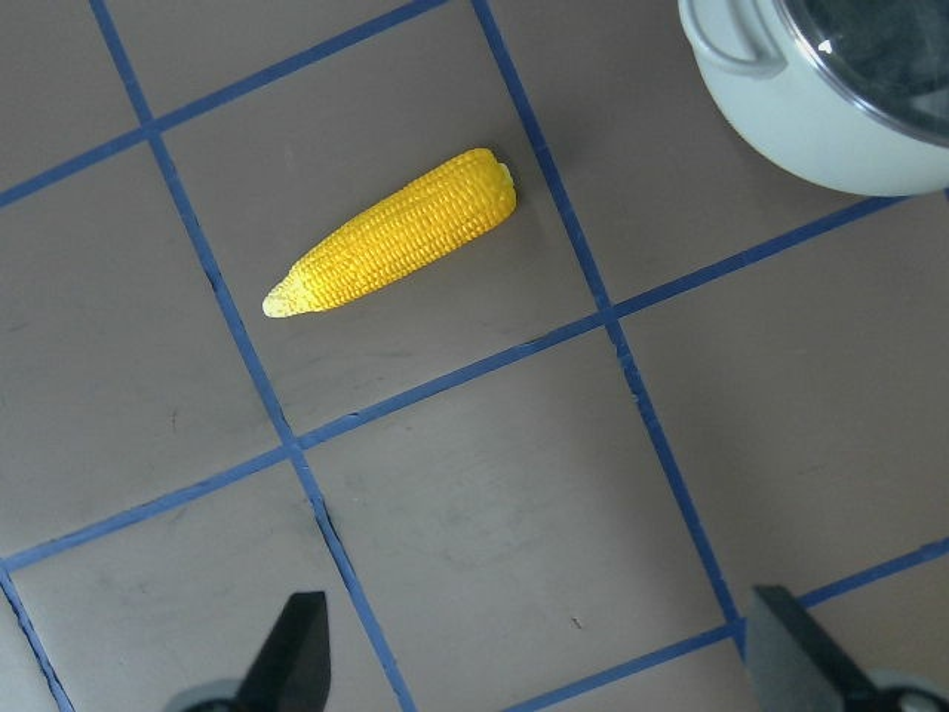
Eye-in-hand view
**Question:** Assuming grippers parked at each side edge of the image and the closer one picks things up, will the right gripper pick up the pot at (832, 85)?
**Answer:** yes

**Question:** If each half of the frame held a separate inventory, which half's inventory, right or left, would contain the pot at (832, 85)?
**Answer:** right

